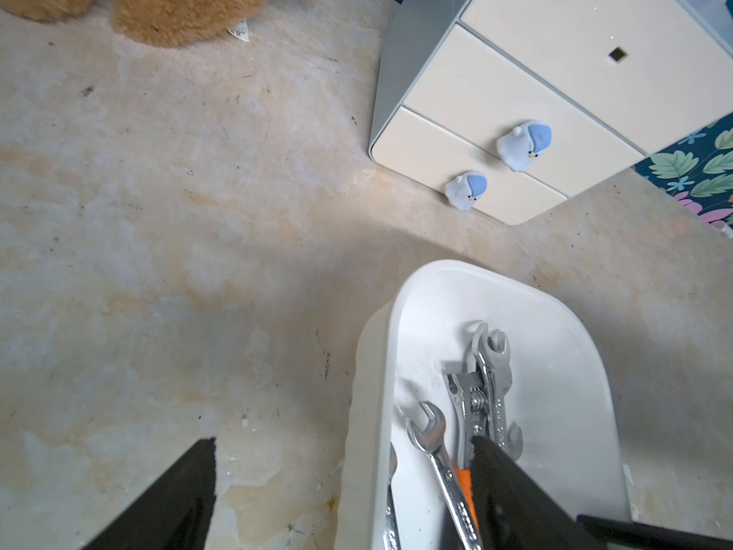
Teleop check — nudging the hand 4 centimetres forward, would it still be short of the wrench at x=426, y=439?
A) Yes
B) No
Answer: A)
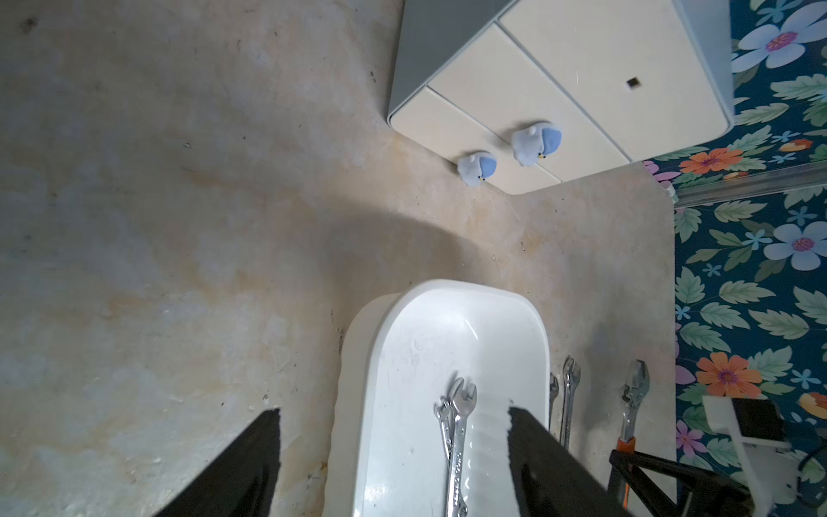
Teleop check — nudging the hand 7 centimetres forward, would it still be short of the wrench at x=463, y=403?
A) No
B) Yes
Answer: B)
